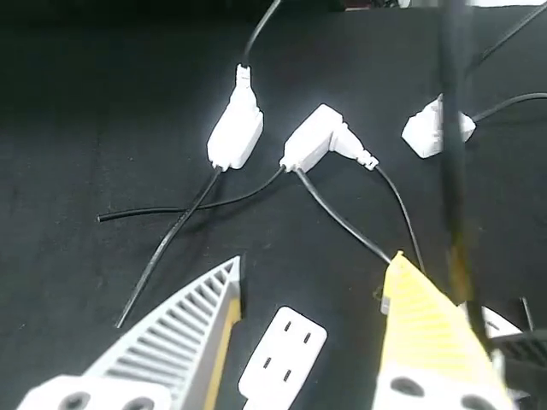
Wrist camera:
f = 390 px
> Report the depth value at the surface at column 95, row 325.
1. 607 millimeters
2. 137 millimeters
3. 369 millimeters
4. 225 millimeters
4.
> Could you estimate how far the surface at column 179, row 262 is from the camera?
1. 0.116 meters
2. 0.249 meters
2.
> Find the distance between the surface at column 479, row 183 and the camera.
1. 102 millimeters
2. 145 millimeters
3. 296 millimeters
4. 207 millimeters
3.
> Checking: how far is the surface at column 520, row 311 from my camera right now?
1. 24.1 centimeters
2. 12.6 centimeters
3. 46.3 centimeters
1.
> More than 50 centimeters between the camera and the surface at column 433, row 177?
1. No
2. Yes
1.
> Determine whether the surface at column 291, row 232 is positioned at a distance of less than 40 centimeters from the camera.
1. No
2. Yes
2.
